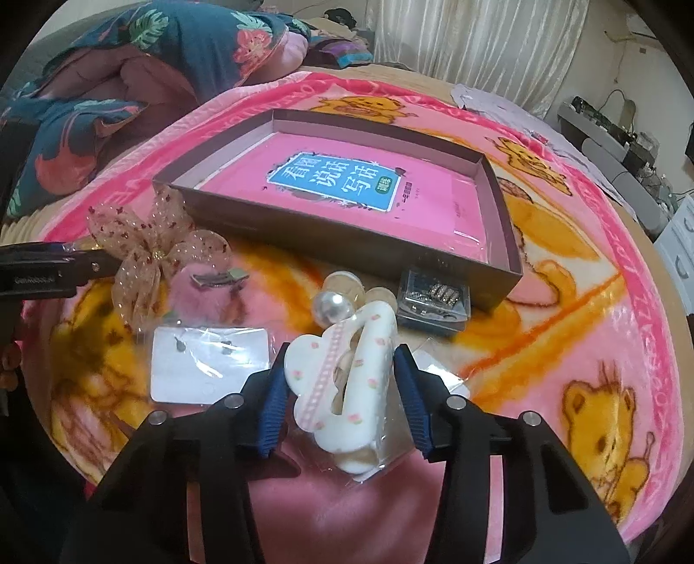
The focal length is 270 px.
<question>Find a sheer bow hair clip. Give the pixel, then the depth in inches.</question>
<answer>(x=152, y=242), 5.5 in</answer>
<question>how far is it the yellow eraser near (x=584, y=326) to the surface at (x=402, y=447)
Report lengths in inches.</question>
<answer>I don't see a yellow eraser.</answer>
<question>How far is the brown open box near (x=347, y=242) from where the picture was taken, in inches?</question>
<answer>6.4 in</answer>
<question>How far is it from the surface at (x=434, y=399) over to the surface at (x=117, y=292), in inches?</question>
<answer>6.6 in</answer>
